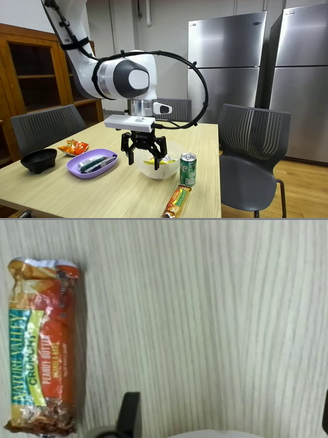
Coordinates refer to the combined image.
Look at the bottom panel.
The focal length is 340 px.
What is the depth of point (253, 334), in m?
0.250
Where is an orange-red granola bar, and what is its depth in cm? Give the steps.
Position in the image: (42, 346)
Endpoints: (41, 435), (44, 260)
Size in pixels = √((44 − 41)² + (435 − 260)²) = 175 px
Actual size ≈ 12.1 cm
Depth = focal length × actual size ÷ size in pixels = 340 × 12.1 ÷ 175 = 23.5 cm
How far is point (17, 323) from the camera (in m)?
0.223
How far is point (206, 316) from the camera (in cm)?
24.7
